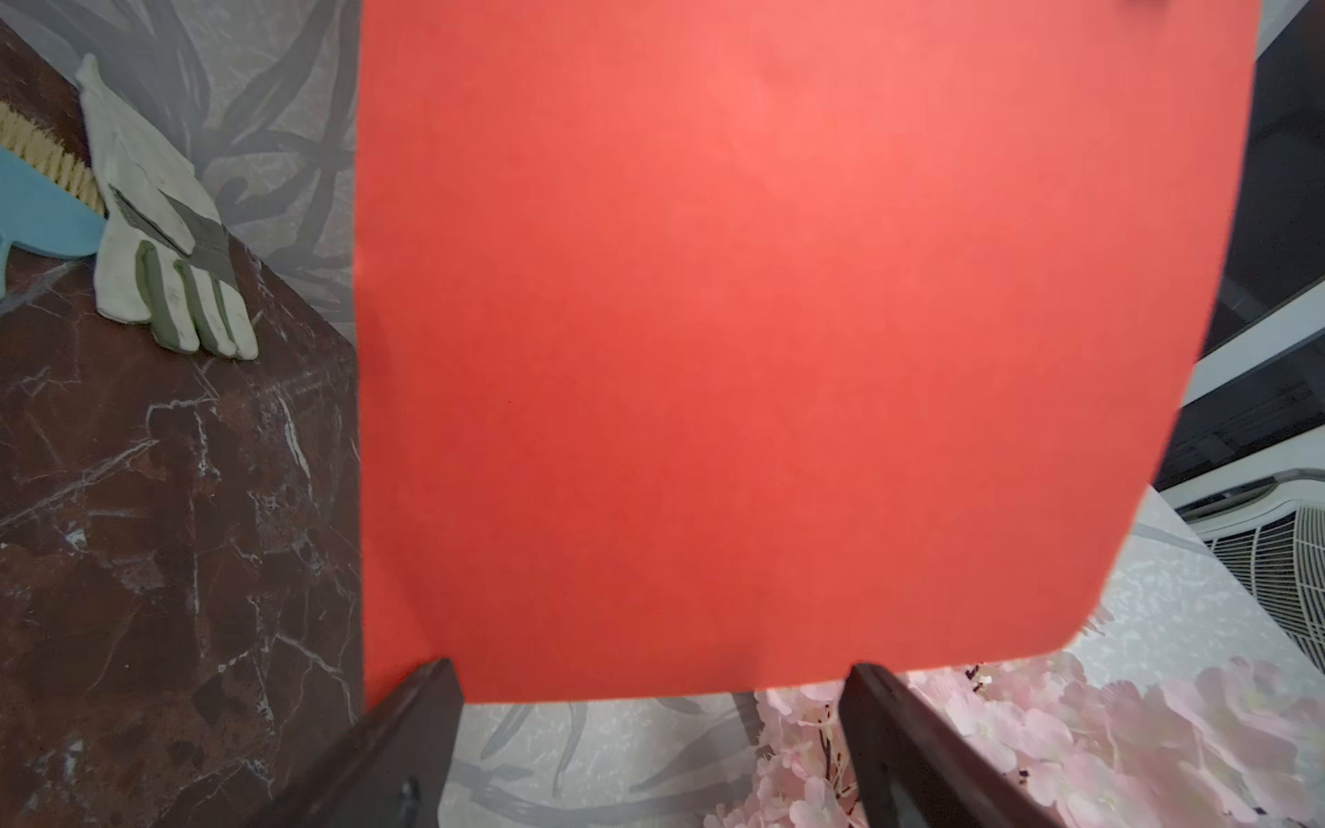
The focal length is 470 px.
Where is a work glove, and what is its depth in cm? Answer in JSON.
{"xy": [163, 277], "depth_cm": 39.9}
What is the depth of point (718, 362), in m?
0.096
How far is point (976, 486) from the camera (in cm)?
11.8
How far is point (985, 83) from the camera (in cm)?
9.2
